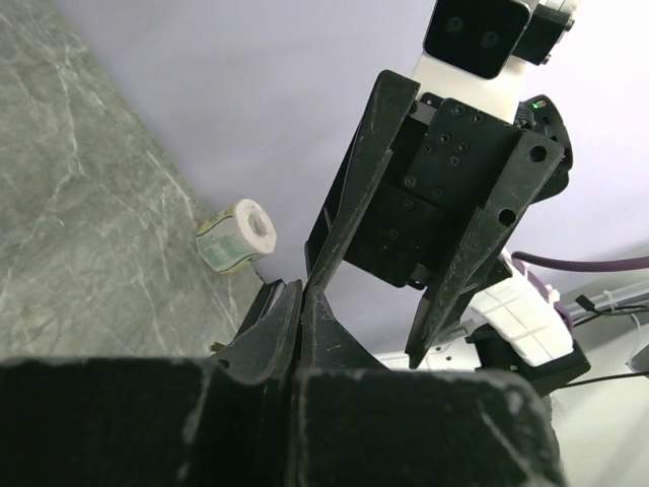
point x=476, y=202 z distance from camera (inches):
7.6
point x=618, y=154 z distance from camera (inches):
25.2
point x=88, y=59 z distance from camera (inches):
24.0
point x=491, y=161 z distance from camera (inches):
7.6
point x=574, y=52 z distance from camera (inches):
22.6
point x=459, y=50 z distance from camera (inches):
7.7
